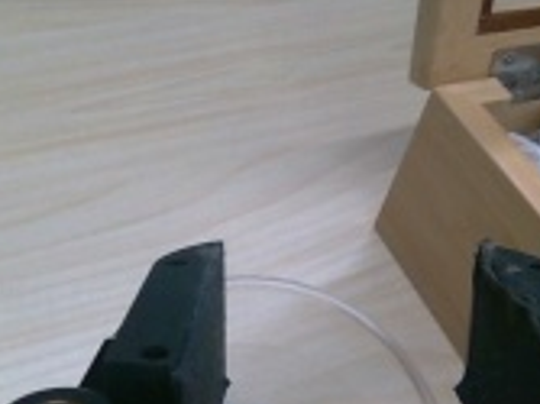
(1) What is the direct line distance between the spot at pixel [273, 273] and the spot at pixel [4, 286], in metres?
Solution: Roughly 0.098 m.
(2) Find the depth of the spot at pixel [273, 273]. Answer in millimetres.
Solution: Roughly 272 mm.
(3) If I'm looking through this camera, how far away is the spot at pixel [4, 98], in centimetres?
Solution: Roughly 31.5 cm.
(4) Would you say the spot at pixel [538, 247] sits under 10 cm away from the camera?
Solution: No.
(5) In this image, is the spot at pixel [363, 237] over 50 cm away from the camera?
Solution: No.
